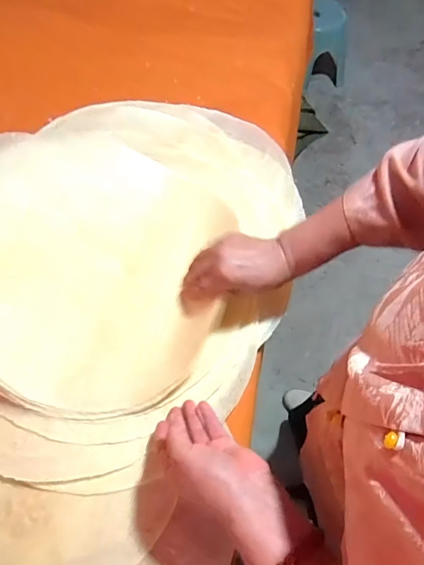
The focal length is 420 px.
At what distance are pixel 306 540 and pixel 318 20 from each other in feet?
6.95

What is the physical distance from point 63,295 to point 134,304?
8.9 centimetres

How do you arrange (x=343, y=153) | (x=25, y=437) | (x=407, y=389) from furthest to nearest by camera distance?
(x=343, y=153) > (x=25, y=437) > (x=407, y=389)

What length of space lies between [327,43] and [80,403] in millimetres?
2055

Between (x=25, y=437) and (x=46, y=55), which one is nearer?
(x=25, y=437)

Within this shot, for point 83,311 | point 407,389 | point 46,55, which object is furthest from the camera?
point 46,55

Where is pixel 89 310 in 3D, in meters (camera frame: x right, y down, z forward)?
(-0.157, 0.039, 0.560)

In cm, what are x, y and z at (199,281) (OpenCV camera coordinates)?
(-1.3, 0.1, 51.0)

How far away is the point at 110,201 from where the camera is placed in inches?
23.71

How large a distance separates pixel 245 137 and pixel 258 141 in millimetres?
24

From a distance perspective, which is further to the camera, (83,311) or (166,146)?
(166,146)

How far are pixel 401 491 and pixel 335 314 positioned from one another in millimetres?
1207

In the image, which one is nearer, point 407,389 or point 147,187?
point 407,389

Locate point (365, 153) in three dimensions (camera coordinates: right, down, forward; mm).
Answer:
(672, -550, 1782)

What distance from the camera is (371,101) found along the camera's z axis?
1.96m

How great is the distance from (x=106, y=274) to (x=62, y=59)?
23.91 inches

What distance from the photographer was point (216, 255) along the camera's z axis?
48.7 centimetres

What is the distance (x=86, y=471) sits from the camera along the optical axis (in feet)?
1.54

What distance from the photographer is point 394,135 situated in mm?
1860

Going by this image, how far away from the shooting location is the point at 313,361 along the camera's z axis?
4.478 feet

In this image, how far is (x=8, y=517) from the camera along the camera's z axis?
0.46m

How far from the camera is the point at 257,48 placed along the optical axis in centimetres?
86.3

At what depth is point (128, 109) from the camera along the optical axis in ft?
2.47
